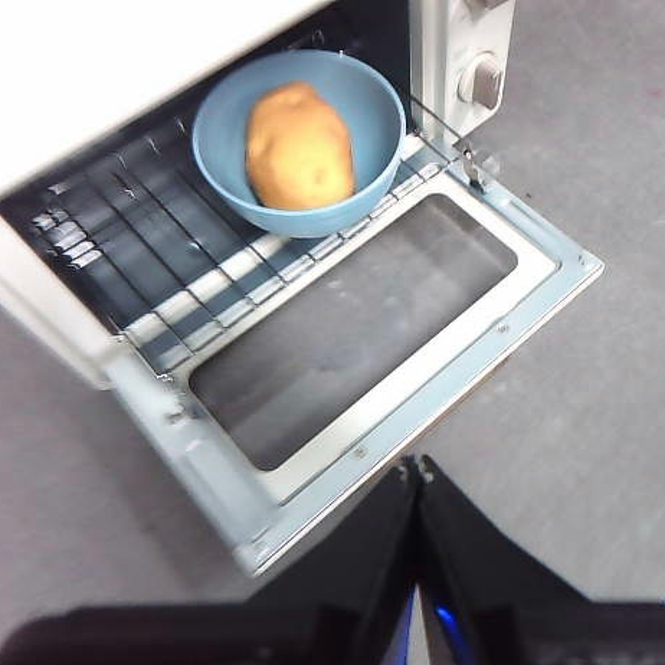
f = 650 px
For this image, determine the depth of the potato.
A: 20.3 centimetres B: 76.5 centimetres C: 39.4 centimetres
C

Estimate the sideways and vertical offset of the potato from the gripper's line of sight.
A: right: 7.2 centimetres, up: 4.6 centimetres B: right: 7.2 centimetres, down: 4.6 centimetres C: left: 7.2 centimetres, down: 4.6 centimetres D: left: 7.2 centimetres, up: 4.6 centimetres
D

